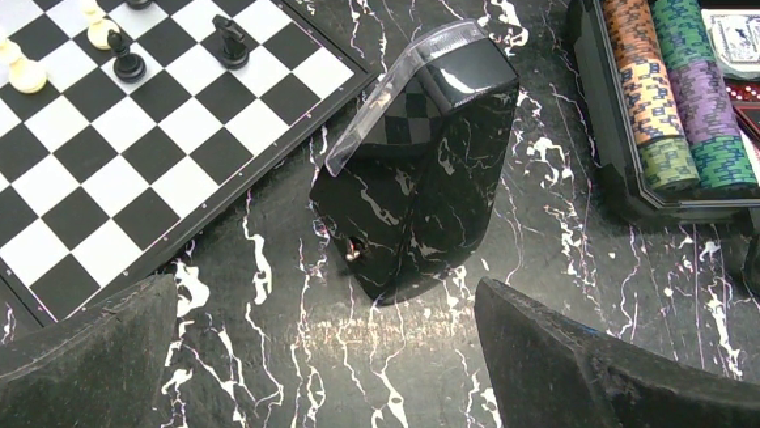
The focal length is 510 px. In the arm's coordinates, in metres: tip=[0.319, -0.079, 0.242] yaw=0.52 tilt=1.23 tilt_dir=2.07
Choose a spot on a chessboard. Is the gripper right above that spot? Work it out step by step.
Chessboard: at (81, 181)
Where the gripper would land: (307, 366)
Error right in the picture ≈ -0.168 m
Error up in the picture ≈ 0.125 m
Picture right, in the arm's axes = (cos(yaw), sin(yaw)) = (cos(0.52), sin(0.52)) = (0.868, 0.497)
Picture up, in the arm's axes = (-sin(yaw), cos(yaw)) = (-0.497, 0.868)
Move = error right · picture right + error up · picture up = -0.168 · (0.868, 0.497) + 0.125 · (-0.497, 0.868) = (-0.208, 0.025) m
Target = tip + move = (0.319, -0.079) + (-0.208, 0.025) = (0.111, -0.054) m
Length of the move = √((-0.208)² + 0.025²) = 0.209 m
Lined up (within 0.02 m)? 0.209 ≥ 0.02, so no
